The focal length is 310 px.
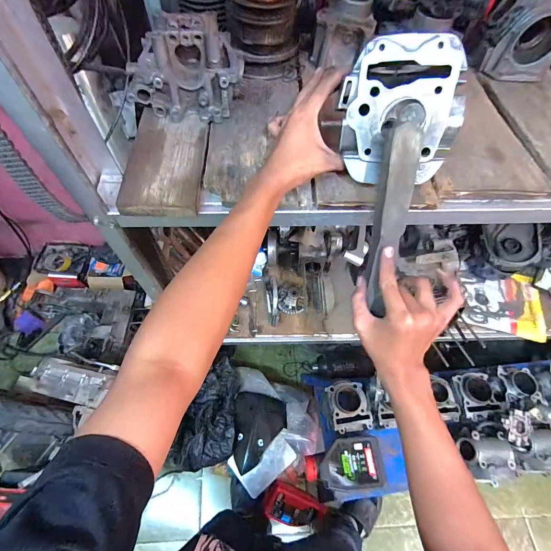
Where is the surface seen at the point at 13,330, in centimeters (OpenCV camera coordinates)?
(-116.1, 24.5, 135.0)

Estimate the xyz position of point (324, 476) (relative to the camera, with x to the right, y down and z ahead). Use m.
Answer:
(0.114, 0.473, 0.725)

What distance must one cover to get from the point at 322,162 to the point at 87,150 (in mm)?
306

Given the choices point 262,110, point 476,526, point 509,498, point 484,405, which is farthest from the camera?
point 509,498

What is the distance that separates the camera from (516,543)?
1103 mm

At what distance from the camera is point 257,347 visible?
1.405 meters

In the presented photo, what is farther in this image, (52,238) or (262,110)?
(52,238)

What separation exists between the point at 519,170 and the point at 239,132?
0.414 metres

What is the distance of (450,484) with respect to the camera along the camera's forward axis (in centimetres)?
32.8

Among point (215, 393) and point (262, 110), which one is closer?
point (262, 110)

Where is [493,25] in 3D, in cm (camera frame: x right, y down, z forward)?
(39.4, -45.2, 58.5)

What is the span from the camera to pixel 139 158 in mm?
436

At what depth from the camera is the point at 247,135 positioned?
19.13 inches

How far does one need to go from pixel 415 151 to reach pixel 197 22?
379 mm

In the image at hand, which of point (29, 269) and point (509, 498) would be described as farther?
point (29, 269)

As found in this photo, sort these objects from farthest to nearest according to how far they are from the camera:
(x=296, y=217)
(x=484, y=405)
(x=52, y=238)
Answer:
(x=52, y=238) → (x=484, y=405) → (x=296, y=217)

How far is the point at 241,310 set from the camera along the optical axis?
95.4 cm

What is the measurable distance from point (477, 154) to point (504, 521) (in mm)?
1353

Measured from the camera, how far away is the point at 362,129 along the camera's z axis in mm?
375

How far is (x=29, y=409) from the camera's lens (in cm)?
94.7

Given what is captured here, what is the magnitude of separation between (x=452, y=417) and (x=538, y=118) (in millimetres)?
678

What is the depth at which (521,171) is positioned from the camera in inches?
18.12

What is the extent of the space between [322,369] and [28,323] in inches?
51.73
